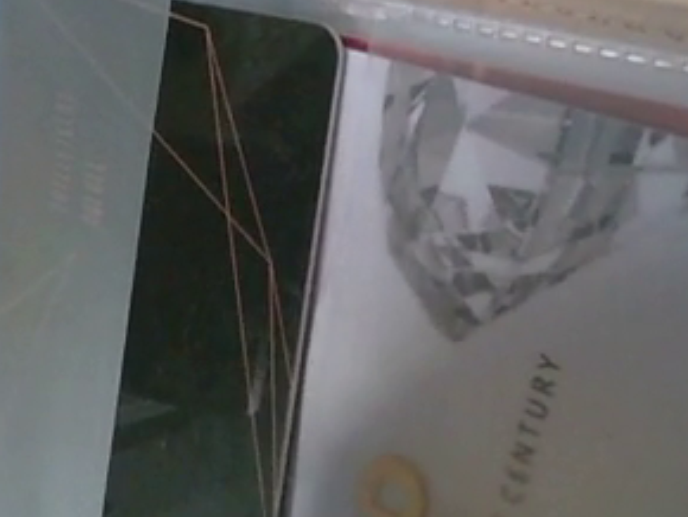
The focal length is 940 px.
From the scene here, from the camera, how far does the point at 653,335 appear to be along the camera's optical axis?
0.075 m

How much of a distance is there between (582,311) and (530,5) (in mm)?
28

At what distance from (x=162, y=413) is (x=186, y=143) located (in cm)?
3.1

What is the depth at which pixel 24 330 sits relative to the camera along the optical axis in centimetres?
12.0

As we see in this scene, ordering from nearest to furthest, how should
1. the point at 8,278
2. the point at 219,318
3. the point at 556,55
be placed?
1. the point at 556,55
2. the point at 219,318
3. the point at 8,278

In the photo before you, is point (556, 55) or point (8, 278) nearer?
point (556, 55)

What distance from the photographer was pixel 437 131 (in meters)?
0.080

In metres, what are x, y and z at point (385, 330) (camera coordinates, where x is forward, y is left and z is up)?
(0.087, -0.004, -0.007)

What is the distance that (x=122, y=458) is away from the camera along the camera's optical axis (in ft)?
0.364

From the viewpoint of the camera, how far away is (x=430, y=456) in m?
0.087

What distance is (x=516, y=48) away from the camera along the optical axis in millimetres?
77

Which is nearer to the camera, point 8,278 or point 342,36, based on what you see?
point 342,36

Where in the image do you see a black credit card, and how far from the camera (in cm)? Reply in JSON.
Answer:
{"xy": [217, 323], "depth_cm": 9.8}

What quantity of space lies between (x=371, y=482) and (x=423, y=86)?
3.8cm

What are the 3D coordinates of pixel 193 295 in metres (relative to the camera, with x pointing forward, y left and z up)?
(0.099, 0.016, -0.004)

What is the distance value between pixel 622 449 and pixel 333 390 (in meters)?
0.027

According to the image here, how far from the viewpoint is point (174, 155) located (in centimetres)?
9.8

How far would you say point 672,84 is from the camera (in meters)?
0.072
